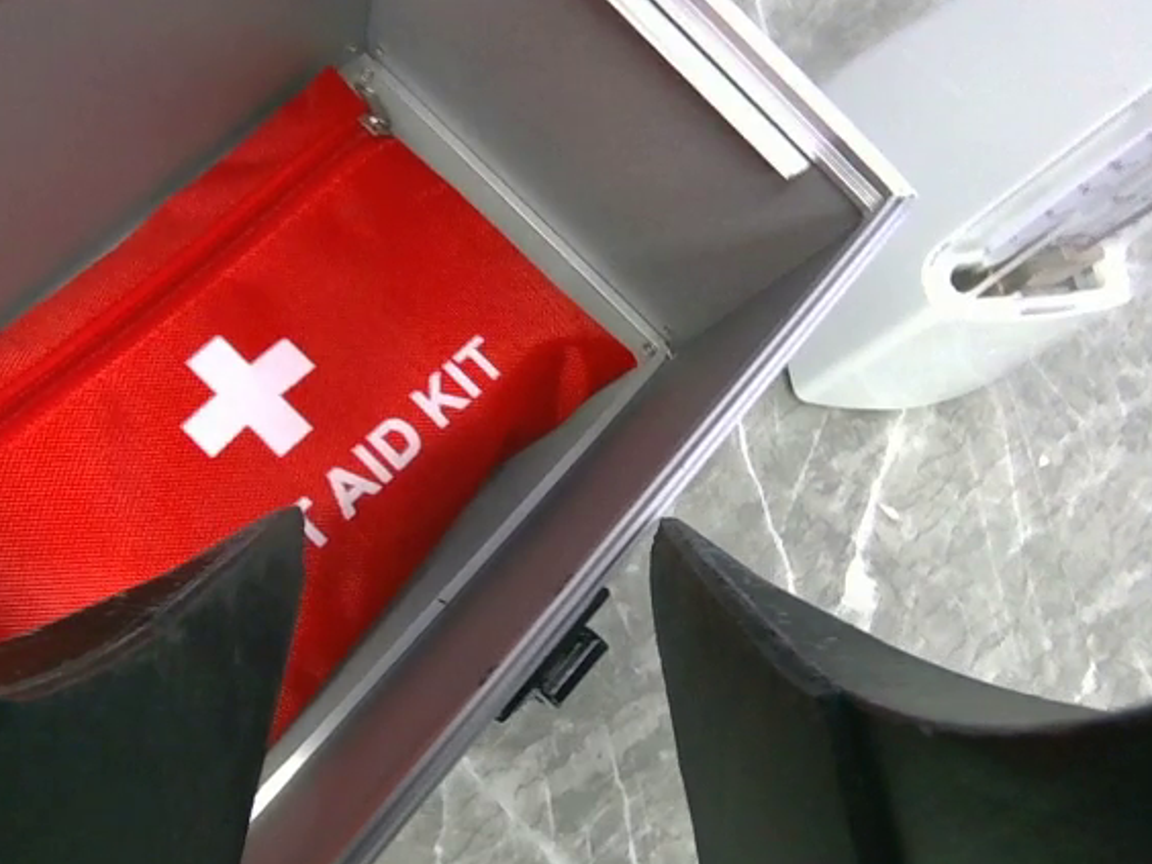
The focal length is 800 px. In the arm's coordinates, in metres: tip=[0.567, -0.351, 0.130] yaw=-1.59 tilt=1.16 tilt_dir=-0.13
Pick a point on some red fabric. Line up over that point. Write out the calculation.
Red fabric: pixel (41, 478)
Where the gripper would land: (415, 573)
Gap right in the image ≈ -0.098 m
Gap up in the image ≈ 0.019 m
Image right, in the arm's axes = (cos(yaw), sin(yaw)) = (cos(-1.59), sin(-1.59)) = (-0.019, -1.000)
Image up, in the arm's axes = (-sin(yaw), cos(yaw)) = (1.000, -0.019)
Move = gap right · image right + gap up · image up = -0.098 · (-0.019, -1.000) + 0.019 · (1.000, -0.019) = (0.021, 0.098) m
New position = tip + move = (0.567, -0.351) + (0.021, 0.098) = (0.588, -0.253) m
Distance to move = √(0.021² + 0.098²) = 0.100 m
Lined up already (within 0.02 m)? 0.100 ≥ 0.02, so no
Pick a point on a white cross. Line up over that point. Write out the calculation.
White cross: pixel (250, 391)
Where the gripper would land: (415, 573)
Gap right in the image ≈ -0.049 m
Gap up in the image ≈ 0.046 m
Image right, in the arm's axes = (cos(yaw), sin(yaw)) = (cos(-1.59), sin(-1.59)) = (-0.019, -1.000)
Image up, in the arm's axes = (-sin(yaw), cos(yaw)) = (1.000, -0.019)
Move = gap right · image right + gap up · image up = -0.049 · (-0.019, -1.000) + 0.046 · (1.000, -0.019) = (0.047, 0.048) m
New position = tip + move = (0.567, -0.351) + (0.047, 0.048) = (0.614, -0.303) m
Distance to move = √(0.047² + 0.048²) = 0.067 m
Lined up already (within 0.02 m)? 0.067 ≥ 0.02, so no
